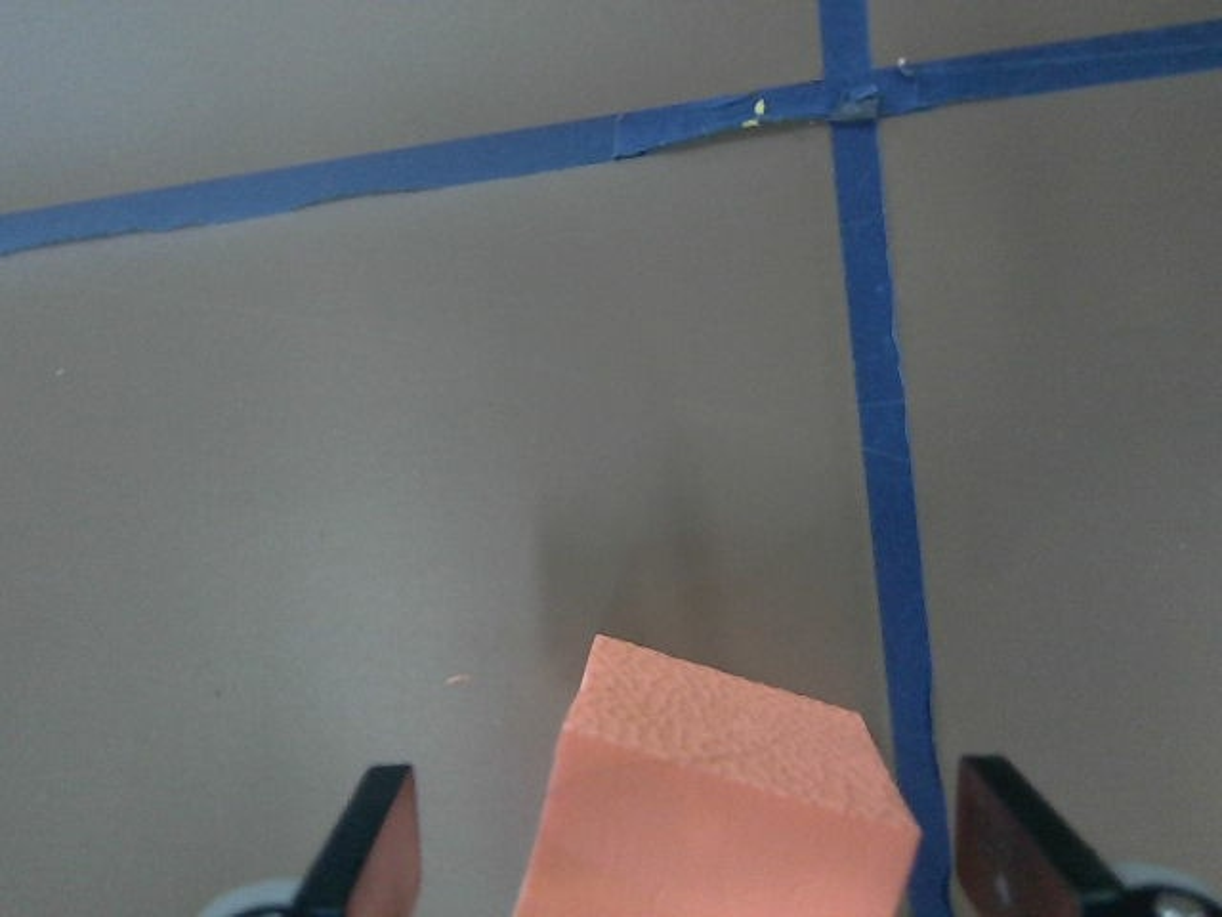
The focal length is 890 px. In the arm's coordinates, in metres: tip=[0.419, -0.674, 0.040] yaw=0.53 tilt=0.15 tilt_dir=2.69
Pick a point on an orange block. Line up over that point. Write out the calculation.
Orange block: at (715, 793)
Spot straight below the gripper: (681, 781)
Error right in the image: about 0.006 m
Error up in the image: about 0.006 m
Image right, in the arm's axes = (cos(yaw), sin(yaw)) = (cos(0.53), sin(0.53)) = (0.863, 0.506)
Image up, in the arm's axes = (-sin(yaw), cos(yaw)) = (-0.506, 0.863)
Move = error right * image right + error up * image up = 0.006 * (0.863, 0.506) + 0.006 * (-0.506, 0.863) = (0.002, 0.008) m
Target = tip + move = (0.419, -0.674) + (0.002, 0.008) = (0.421, -0.666) m
Length of the move = sqrt(0.002^2 + 0.008^2) = 0.008 m
Lined up before moving (within 0.02 m)? 0.008 < 0.02, so yes
